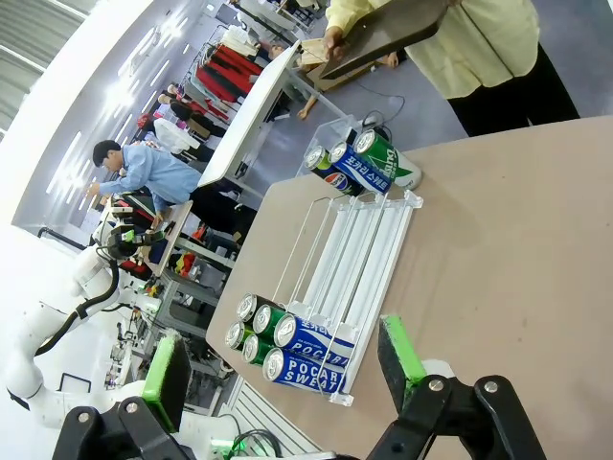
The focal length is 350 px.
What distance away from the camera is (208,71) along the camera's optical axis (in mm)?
3545

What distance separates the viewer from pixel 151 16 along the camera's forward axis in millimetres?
3590

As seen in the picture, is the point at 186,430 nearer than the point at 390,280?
No

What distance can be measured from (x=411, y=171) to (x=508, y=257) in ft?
0.852

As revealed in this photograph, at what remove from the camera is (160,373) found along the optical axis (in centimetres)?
11.2

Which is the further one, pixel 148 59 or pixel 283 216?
pixel 148 59

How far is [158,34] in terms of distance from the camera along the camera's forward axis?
377.5 cm

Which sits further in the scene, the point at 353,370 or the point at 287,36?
the point at 287,36

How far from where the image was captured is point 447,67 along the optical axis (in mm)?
714

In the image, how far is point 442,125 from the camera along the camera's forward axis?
1916mm

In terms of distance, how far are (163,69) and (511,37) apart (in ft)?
14.706

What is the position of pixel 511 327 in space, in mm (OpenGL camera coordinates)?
(256, -111, -375)

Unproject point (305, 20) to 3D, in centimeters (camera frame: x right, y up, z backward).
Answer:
(-2.1, 265.6, -370.6)

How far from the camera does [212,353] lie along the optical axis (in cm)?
283.9

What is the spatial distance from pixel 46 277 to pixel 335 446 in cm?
344.0

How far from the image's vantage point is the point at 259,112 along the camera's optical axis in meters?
2.043

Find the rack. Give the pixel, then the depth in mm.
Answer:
[354,249], 685 mm

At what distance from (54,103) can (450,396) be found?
448.2 centimetres
